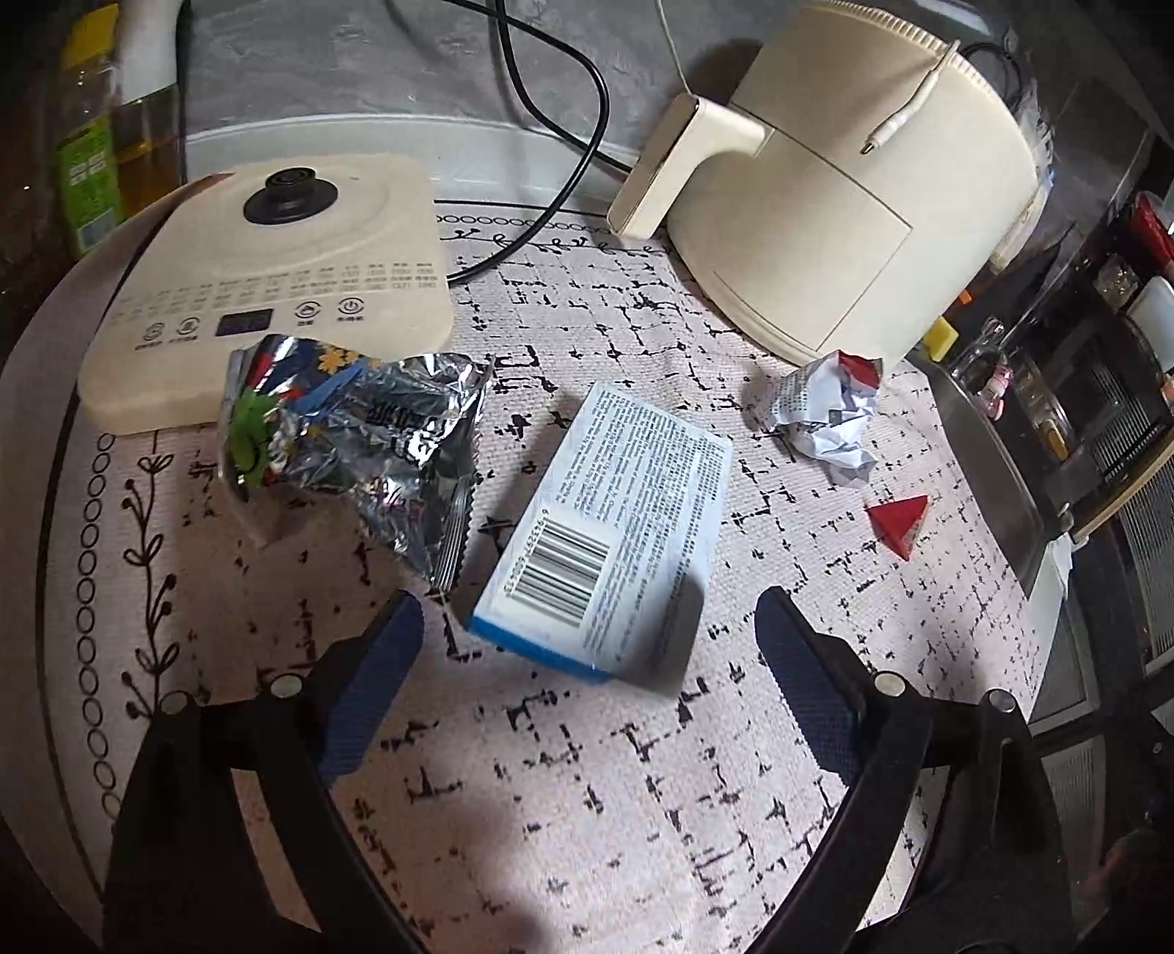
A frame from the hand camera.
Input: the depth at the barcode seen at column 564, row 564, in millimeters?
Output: 130
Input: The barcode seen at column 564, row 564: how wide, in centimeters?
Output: 2.1
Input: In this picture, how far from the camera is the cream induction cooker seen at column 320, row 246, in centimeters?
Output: 16.4
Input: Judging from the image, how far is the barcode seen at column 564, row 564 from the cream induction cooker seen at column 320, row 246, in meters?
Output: 0.179
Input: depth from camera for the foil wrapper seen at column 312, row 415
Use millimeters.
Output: 116
